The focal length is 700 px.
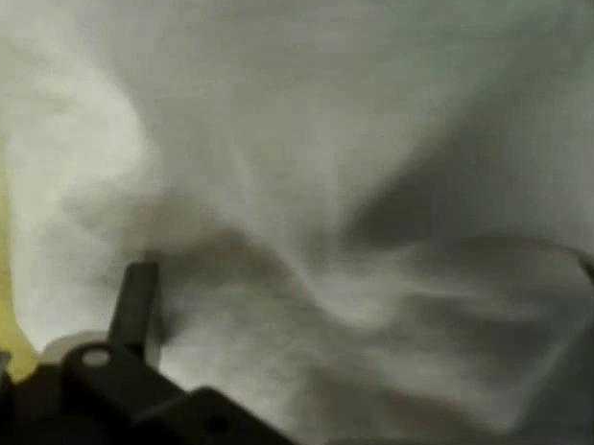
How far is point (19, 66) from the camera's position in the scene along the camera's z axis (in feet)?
0.517

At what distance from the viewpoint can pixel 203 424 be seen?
0.291 feet

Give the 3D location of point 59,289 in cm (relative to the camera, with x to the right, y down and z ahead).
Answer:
(-5.5, 1.6, 16.0)

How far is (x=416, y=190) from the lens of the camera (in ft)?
0.533

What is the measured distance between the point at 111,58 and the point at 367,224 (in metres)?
0.070

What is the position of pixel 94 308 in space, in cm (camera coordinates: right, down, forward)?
(-4.7, 2.0, 16.0)

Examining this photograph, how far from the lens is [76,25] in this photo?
0.513ft

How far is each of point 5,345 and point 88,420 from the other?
15.0cm

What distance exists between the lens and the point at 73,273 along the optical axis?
0.521ft

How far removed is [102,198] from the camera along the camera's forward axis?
15.7 centimetres

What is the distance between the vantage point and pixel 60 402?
4.23 inches

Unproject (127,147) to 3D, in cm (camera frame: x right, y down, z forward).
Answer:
(-3.9, -1.7, 15.8)

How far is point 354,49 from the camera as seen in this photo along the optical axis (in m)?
0.167

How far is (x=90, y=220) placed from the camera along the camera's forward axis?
0.158m

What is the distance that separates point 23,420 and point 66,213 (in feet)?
0.214
